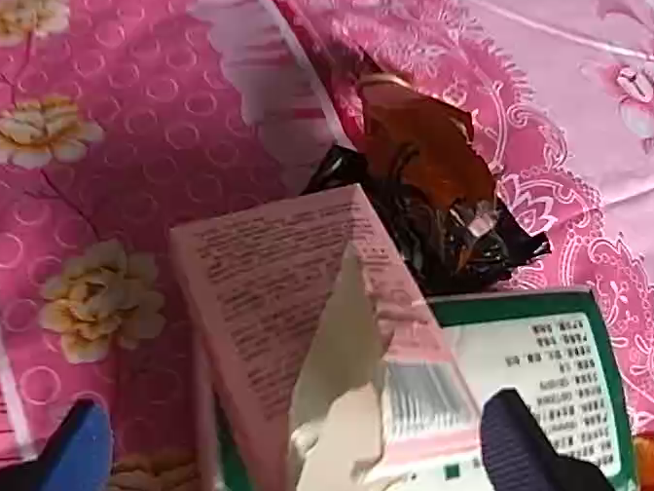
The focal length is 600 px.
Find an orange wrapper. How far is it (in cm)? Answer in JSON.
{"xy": [422, 144], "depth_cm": 21.2}
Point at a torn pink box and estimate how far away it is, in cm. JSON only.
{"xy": [276, 310], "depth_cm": 16.3}
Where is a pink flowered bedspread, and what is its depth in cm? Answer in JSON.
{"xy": [121, 56], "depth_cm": 28.3}
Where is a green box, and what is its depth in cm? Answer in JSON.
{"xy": [549, 368], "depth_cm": 19.7}
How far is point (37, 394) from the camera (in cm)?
20.3
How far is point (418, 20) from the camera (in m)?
0.346
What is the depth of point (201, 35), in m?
0.302
